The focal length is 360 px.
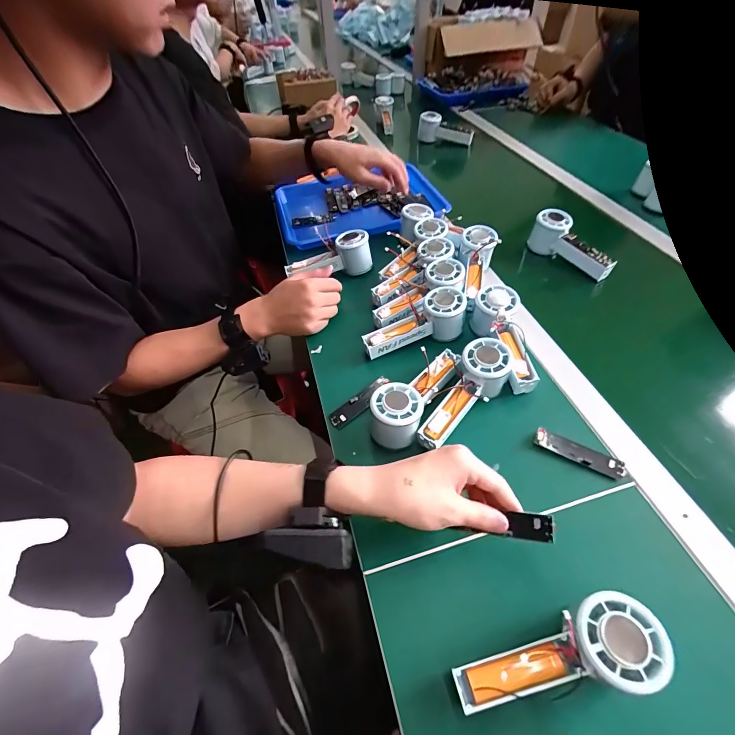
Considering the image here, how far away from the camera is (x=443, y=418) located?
1.348 ft

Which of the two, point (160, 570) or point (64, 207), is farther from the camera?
point (64, 207)

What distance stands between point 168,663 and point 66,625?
98 millimetres

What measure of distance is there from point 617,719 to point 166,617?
39.3 cm

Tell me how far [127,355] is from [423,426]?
0.437 metres

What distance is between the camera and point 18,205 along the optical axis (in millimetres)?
365

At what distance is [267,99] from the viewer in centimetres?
156.6

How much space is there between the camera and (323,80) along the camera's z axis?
51.31 inches

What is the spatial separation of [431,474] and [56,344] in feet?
1.580

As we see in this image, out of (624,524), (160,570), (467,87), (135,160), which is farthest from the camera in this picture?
(467,87)

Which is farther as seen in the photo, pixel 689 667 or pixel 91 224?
pixel 91 224

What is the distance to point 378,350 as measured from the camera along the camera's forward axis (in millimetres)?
500

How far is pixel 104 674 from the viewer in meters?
0.234

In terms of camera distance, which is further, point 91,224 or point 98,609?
point 91,224

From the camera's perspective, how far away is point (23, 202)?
0.367 m

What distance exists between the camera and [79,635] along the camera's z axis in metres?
0.225

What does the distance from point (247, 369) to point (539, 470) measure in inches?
16.19

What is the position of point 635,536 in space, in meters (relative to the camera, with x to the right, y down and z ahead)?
(0.267, 0.168, 0.359)

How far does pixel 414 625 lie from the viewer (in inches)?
12.66

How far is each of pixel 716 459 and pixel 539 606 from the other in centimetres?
105.7

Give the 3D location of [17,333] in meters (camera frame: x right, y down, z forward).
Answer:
(-0.409, -0.040, 0.422)

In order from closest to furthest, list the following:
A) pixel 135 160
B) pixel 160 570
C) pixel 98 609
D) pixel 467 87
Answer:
pixel 98 609, pixel 160 570, pixel 135 160, pixel 467 87

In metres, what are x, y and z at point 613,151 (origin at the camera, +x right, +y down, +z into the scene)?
(0.826, -0.726, 1.214)
